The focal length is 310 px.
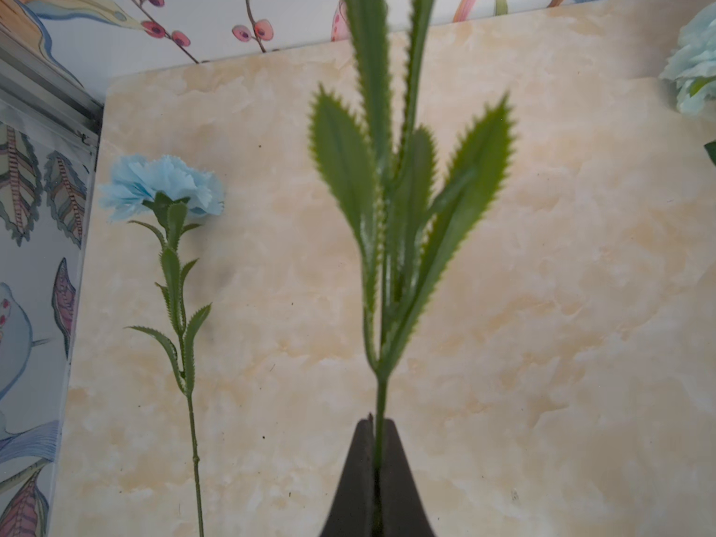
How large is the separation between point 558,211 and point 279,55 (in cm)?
25.5

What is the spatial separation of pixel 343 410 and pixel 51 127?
0.343 meters

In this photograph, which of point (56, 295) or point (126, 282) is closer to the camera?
point (126, 282)

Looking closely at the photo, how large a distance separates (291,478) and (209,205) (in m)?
0.181

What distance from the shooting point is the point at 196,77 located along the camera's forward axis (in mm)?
281

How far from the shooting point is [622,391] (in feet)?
0.607

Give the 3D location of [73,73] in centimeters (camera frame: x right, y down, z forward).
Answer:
(-25.2, -16.3, 29.3)

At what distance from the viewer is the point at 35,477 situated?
27.5 centimetres

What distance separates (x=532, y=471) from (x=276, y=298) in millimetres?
194

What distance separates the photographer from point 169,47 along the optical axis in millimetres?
271

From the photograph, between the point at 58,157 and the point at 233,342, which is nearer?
the point at 233,342

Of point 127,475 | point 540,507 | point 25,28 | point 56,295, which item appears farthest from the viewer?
point 56,295

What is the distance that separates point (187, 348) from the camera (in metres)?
0.202

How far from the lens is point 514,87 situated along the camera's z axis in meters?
0.234

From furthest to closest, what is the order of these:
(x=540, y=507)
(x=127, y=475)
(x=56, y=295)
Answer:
(x=56, y=295), (x=127, y=475), (x=540, y=507)

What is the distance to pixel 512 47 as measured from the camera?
0.241 metres

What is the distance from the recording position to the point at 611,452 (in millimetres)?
180

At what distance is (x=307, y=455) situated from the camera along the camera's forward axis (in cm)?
20.9

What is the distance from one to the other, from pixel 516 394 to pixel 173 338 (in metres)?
0.239

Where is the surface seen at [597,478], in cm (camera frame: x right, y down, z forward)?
(14.1, 11.6, 17.9)

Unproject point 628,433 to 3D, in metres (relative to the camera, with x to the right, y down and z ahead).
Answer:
(0.162, 0.092, 0.181)

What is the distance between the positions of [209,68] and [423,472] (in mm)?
341

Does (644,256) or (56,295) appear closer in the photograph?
(644,256)
